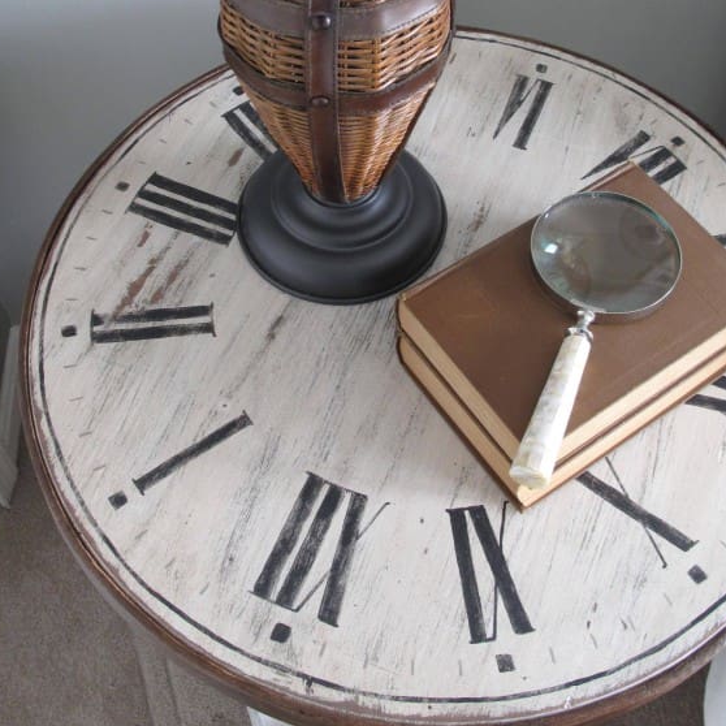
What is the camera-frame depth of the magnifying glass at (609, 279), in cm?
61.8
